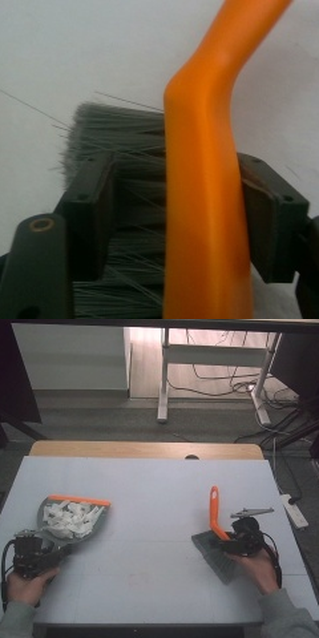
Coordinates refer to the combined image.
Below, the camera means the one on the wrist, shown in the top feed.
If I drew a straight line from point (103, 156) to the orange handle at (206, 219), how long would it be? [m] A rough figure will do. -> 0.05 m.
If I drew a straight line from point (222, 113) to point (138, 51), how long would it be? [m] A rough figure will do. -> 0.08 m.
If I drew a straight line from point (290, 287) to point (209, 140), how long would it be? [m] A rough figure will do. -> 0.06 m.
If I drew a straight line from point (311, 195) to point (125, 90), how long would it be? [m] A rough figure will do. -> 0.10 m.
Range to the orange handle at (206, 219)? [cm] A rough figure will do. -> 8 cm.
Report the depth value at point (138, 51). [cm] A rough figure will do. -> 15 cm.
